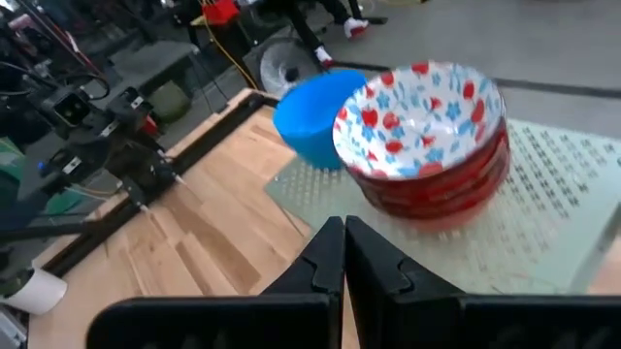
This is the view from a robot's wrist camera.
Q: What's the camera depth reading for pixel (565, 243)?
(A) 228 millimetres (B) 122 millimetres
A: A
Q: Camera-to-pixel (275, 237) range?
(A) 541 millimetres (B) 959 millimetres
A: A
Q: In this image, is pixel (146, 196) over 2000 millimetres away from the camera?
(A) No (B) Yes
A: A
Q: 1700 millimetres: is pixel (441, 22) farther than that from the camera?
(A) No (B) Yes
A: B
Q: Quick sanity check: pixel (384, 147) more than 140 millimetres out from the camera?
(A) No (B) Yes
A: B
